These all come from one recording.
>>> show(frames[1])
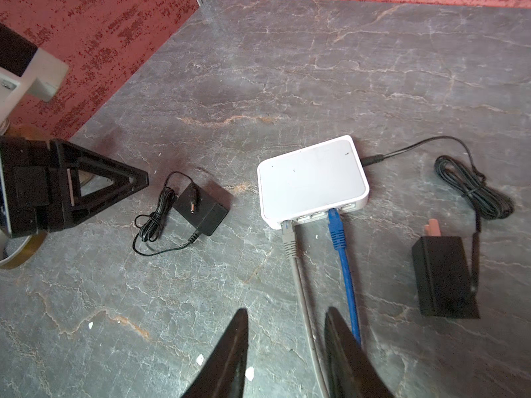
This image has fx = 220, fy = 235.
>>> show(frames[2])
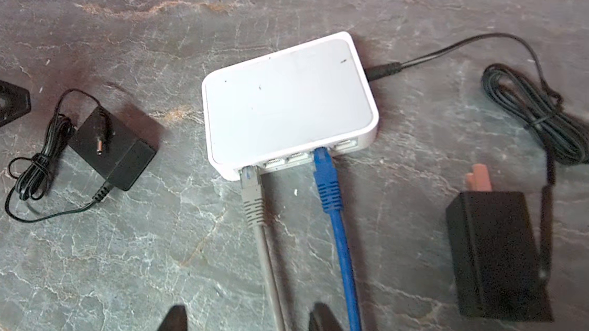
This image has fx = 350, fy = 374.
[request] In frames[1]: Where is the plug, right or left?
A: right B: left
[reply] A
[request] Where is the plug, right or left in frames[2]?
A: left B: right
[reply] B
